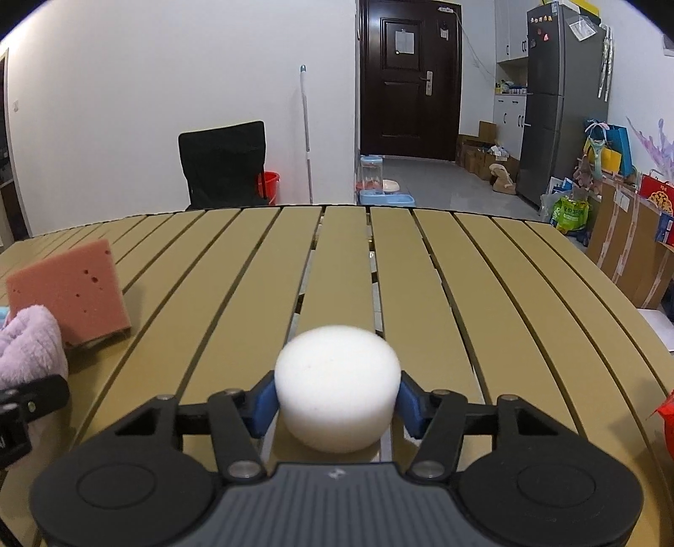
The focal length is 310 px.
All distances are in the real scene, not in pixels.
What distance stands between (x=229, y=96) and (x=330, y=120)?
53.5cm

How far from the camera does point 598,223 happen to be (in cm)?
126.4

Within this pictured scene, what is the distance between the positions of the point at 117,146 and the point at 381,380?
208.3 centimetres

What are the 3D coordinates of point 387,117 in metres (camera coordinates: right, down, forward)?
(0.575, -2.186, 3.170)

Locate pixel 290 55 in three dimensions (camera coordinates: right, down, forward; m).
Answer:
(-0.230, -1.190, 1.136)

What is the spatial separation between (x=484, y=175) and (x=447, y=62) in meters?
1.53

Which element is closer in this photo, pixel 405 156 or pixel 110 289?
pixel 110 289

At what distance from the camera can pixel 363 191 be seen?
1616 millimetres

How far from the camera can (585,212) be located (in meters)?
1.57

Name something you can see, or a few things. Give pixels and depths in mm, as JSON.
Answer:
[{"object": "black chair", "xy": [223, 160], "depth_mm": 1026}, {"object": "round white foam puff", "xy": [337, 379], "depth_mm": 113}, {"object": "pink sponge", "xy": [72, 290], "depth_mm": 161}]

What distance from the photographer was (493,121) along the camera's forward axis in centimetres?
301.5

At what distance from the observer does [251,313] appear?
0.23 metres

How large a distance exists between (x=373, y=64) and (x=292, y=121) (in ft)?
8.02

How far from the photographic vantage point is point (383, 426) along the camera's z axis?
0.390 ft

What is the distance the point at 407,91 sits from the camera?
2965mm

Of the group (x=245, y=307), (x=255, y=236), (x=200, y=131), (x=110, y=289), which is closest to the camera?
(x=110, y=289)

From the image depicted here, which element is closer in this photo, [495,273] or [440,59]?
[495,273]

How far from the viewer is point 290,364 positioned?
0.12 metres
